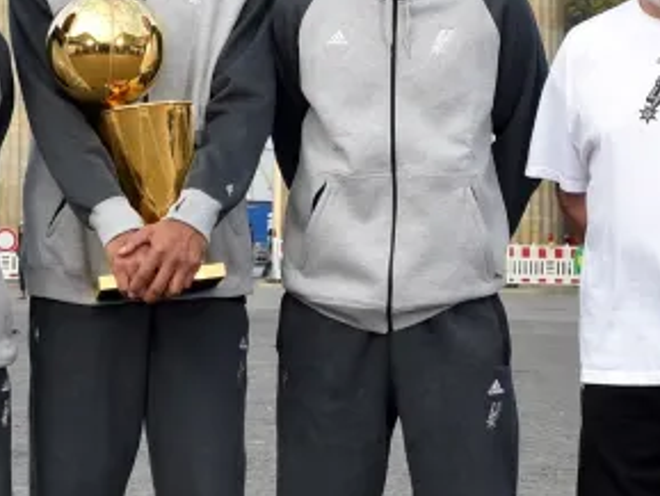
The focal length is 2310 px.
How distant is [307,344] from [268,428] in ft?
31.8

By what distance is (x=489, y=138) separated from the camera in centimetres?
614

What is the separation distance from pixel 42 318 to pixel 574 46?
5.20 feet

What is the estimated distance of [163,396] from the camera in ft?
19.9

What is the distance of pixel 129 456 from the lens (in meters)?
6.16

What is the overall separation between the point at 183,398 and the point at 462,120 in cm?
103

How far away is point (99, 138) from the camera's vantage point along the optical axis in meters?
6.01

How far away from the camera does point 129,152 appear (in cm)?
591

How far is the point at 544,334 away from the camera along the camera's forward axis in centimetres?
3207

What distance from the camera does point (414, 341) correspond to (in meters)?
5.97

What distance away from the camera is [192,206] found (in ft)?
19.3

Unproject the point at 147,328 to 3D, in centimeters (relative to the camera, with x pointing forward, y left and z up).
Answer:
(607, 48, -21)

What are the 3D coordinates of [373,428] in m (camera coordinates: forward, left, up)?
(6.06, -0.11, -0.47)

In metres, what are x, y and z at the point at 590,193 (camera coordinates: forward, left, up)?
(5.79, -0.65, 0.14)

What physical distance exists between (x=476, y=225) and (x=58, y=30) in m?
1.19

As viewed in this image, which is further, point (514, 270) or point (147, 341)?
point (514, 270)

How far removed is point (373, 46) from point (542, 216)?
162 feet

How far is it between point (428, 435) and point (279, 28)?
3.74 ft

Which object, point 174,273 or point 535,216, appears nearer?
point 174,273

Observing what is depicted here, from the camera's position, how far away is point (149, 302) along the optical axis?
19.4 feet
